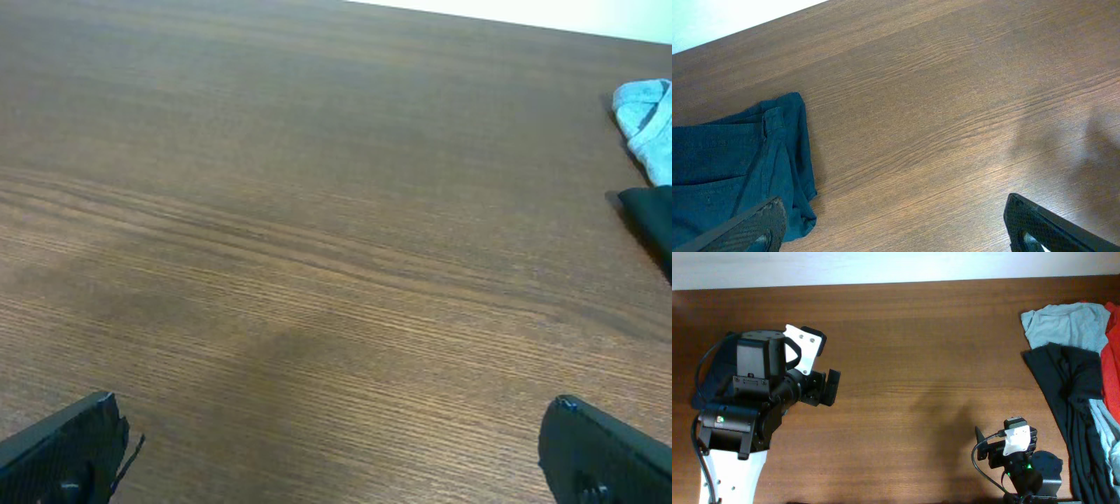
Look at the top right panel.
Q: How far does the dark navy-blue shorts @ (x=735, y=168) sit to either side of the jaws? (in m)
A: left: 0.274
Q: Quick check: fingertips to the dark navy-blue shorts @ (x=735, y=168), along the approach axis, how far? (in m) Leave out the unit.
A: 0.241
